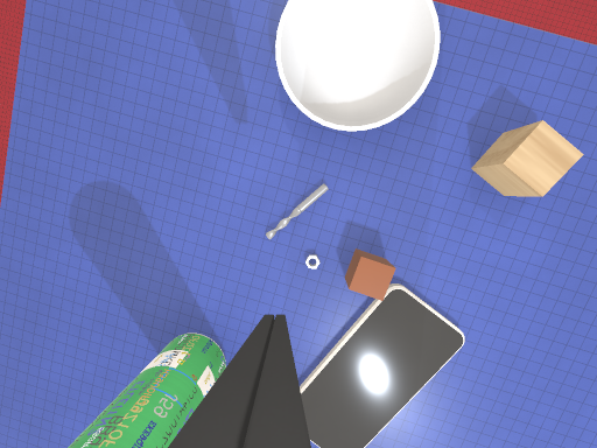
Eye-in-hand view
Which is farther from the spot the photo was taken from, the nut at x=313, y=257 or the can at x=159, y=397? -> nut
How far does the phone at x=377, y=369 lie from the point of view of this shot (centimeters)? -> 19.5
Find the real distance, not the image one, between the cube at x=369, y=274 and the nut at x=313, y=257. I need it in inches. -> 1.7
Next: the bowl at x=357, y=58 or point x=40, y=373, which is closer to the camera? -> bowl at x=357, y=58
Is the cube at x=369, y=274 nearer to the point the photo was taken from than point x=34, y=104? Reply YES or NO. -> YES
